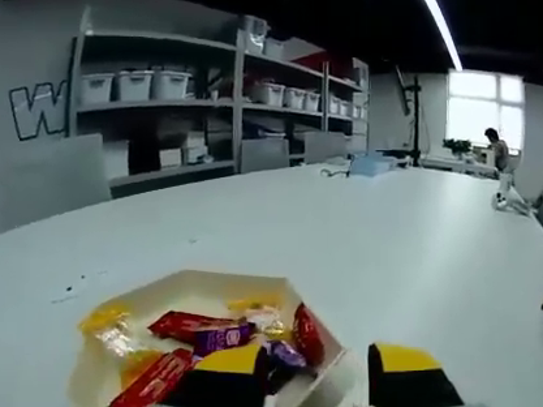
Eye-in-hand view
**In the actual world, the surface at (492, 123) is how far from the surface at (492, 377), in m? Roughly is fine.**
Roughly 5.79 m

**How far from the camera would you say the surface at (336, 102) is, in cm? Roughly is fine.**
Roughly 366 cm

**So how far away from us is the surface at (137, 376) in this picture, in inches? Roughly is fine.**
Roughly 6 in

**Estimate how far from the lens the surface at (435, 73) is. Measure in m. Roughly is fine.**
Roughly 4.49 m

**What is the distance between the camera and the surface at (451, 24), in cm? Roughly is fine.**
Roughly 286 cm

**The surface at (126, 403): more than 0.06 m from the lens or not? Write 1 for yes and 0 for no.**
1

